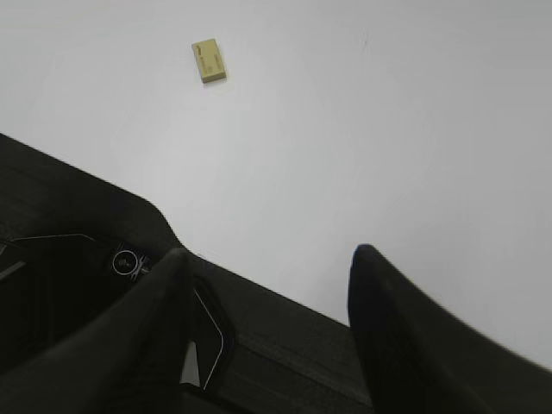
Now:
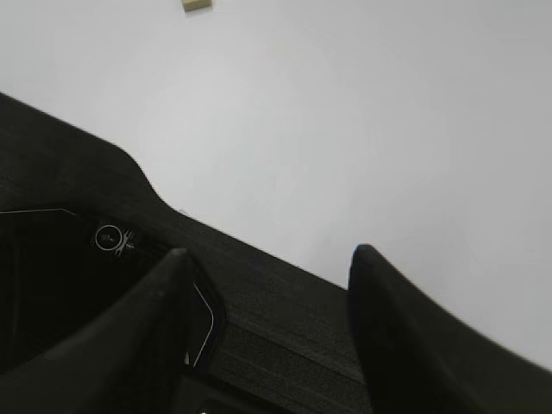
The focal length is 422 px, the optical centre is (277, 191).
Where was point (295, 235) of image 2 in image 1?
[296, 276]
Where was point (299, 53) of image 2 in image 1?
[301, 117]
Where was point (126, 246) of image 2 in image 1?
[141, 270]
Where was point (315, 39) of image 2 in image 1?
[314, 105]
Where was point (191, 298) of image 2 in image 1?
on the gripper
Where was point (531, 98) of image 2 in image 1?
[504, 156]
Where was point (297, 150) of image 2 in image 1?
[298, 201]
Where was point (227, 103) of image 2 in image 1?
[238, 161]
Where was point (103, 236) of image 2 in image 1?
[120, 261]
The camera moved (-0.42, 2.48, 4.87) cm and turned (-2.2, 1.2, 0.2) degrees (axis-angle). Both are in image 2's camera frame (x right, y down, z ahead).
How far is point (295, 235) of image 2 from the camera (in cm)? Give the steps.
Match in image 1: (296, 276)
Lens distortion: small
Corrected for the turn = (296, 276) rotated by (2.2, -1.2, -0.2) degrees = (287, 259)
Parallax in y = 259 - 235 = 24 px
Pixels from centre = 259 - 191 = 68 px
Depth = (focal length * move down - pixels from centre * move ahead) / parallax = (422 * 2.48 - 68 * 4.87) / 24 = (1046.56 - 331.16) / 24 = 715.4 / 24 = 29.8 cm
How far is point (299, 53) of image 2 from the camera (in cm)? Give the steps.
Match in image 1: (301, 117)
Lens distortion: small
Corrected for the turn = (301, 117) rotated by (2.2, -1.2, -0.2) degrees = (292, 100)
Parallax in y = 100 - 53 = 47 px
Pixels from centre = 100 - 191 = -91 px
Depth = (focal length * move down - pixels from centre * move ahead) / parallax = (422 * 2.48 - (-91) * 4.87) / 47 = (1046.56 - (-443.17)) / 47 = 1489.73 / 47 = 31.7 cm
